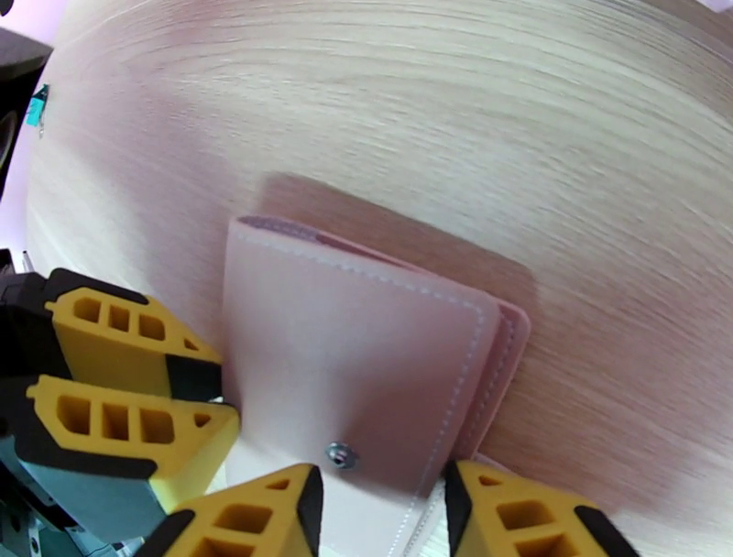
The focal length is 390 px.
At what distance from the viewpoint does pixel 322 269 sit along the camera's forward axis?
0.09 metres

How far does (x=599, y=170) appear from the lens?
6.7 centimetres

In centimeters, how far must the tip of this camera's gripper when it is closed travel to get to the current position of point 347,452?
1.2

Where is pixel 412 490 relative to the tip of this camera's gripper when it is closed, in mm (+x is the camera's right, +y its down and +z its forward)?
(7, 4, 0)

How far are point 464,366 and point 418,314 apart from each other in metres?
0.01

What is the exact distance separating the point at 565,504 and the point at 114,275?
0.727 feet

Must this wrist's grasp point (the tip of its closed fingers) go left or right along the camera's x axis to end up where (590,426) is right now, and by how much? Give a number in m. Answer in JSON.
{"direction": "right", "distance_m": 0.049}

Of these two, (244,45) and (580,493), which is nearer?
(580,493)

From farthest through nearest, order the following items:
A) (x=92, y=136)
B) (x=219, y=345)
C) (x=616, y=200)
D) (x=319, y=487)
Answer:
(x=92, y=136), (x=219, y=345), (x=319, y=487), (x=616, y=200)

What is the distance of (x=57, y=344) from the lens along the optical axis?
84 millimetres

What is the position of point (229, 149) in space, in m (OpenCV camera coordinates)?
(-0.048, -0.045, 0.113)

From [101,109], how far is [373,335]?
0.706 ft

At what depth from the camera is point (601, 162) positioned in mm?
66

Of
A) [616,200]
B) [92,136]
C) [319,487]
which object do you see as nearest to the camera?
[616,200]

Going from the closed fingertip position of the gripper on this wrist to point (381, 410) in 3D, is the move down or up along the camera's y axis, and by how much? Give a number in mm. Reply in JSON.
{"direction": "up", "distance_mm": 20}

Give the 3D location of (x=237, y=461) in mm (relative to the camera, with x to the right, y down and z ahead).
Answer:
(-48, 59, 115)

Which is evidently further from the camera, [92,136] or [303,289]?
[92,136]

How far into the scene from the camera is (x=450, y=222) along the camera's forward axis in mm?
85

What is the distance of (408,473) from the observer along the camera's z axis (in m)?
0.09

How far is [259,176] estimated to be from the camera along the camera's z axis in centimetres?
10.8

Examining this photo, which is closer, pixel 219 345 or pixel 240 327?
pixel 240 327

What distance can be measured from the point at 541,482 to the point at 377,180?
0.09 metres

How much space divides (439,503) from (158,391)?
0.316 ft

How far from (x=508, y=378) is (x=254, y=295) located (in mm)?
65

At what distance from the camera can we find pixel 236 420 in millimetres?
105

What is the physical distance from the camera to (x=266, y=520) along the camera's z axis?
0.07 m

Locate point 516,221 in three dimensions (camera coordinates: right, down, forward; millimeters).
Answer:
(30, -14, 78)
